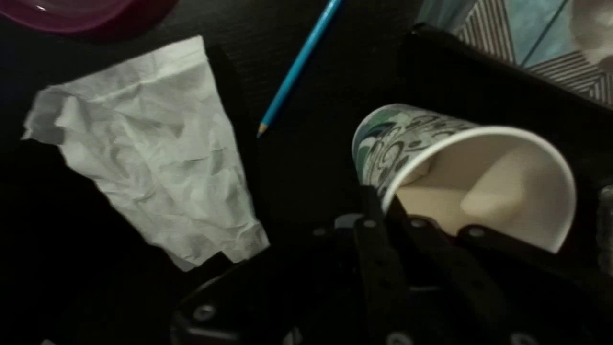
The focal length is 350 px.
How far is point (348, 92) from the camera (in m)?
0.27
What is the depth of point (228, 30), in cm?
26.6
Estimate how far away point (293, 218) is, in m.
0.32
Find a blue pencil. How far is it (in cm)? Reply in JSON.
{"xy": [281, 92], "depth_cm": 27.5}
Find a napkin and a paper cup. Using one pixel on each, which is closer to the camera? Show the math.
Napkin: pixel (137, 125), depth ~ 29.1 cm
Paper cup: pixel (420, 149), depth ~ 14.8 cm
Comparison: 14.8 < 29.1
Closer to the camera: paper cup
